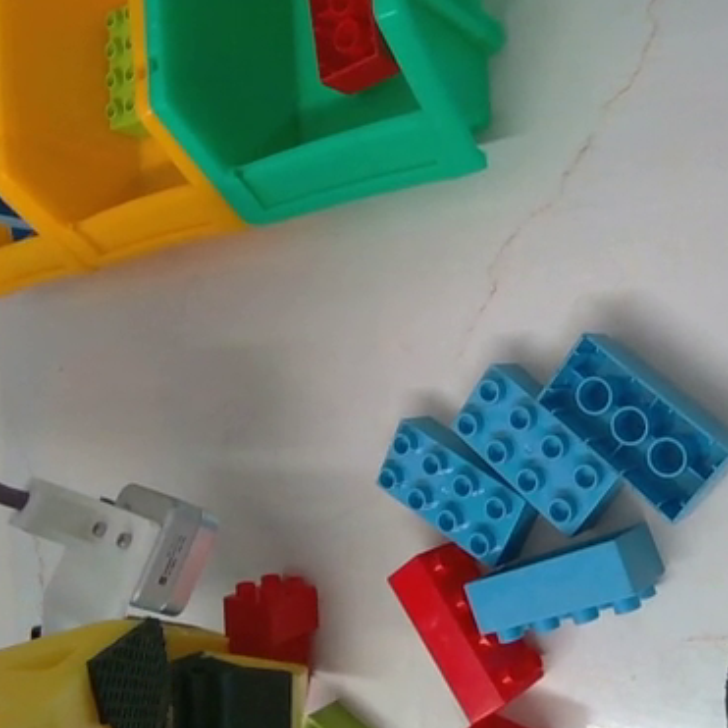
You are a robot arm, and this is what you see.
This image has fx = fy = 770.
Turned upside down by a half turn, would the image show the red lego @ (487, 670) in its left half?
yes
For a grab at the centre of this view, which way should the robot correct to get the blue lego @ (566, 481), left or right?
right
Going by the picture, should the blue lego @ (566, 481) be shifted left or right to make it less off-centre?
left
